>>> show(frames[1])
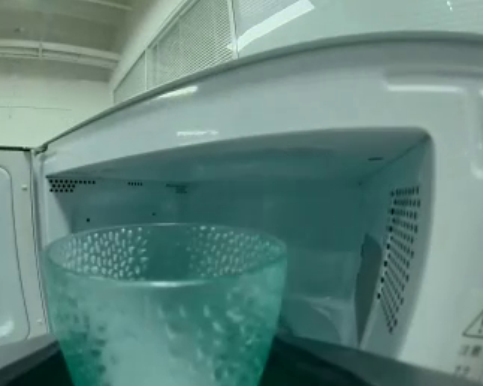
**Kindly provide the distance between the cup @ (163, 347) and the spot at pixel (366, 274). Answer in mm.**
193 mm.

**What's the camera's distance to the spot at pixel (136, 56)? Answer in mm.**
1986 mm.

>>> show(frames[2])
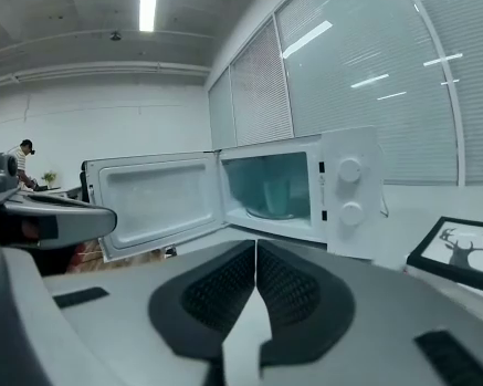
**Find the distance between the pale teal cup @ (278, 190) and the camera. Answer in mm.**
440 mm.

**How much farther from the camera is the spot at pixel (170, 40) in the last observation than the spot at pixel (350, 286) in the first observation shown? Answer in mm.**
1812 mm.

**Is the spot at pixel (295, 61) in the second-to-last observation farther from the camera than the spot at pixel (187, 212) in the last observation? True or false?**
False.

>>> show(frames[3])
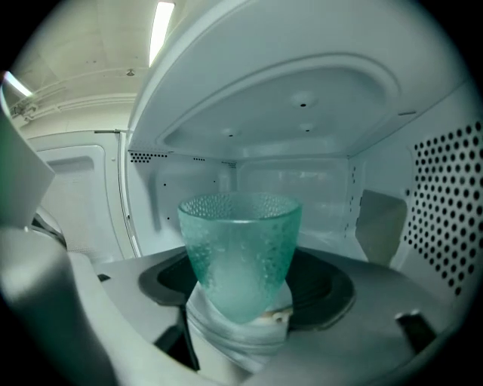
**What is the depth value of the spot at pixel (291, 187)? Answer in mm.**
251 mm.

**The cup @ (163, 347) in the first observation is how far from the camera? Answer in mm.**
40 mm.

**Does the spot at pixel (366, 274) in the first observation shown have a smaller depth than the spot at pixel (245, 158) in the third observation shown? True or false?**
True.

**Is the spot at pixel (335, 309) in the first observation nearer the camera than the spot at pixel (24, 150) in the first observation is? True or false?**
False.

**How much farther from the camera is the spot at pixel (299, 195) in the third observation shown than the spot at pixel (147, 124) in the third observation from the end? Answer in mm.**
127 mm.

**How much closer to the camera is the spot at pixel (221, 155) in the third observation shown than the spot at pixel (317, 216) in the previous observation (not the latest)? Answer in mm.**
100 mm.

